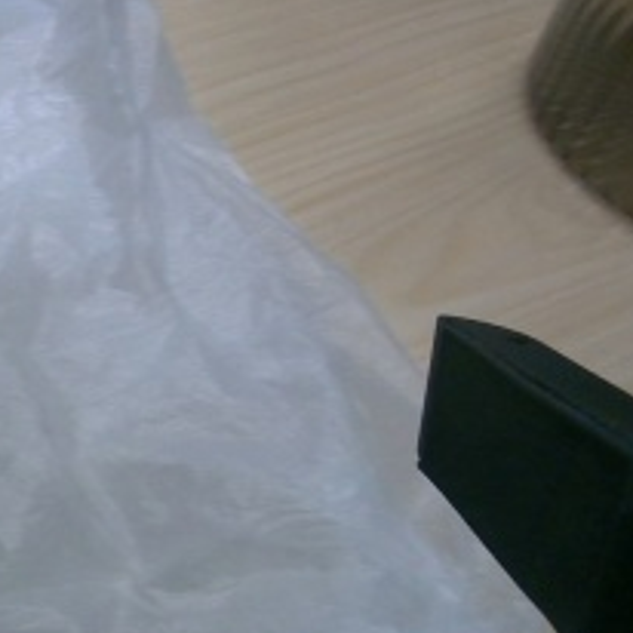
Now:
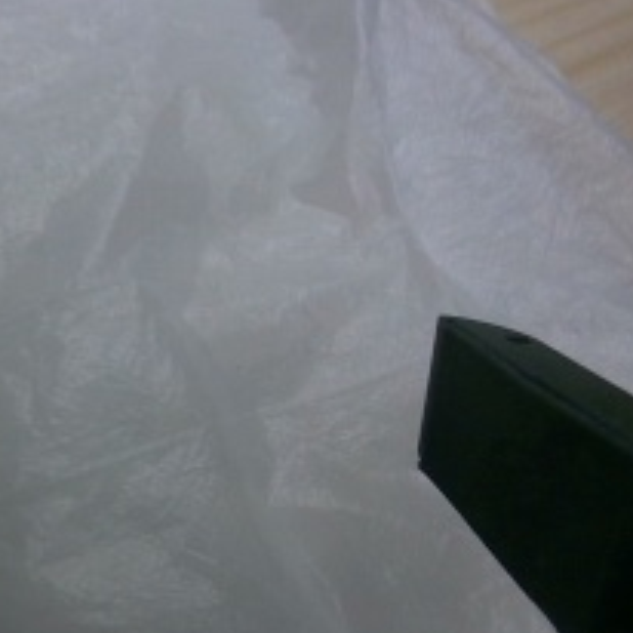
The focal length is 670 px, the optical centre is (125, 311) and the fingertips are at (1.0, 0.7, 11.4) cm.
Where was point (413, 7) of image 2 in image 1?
[177, 176]
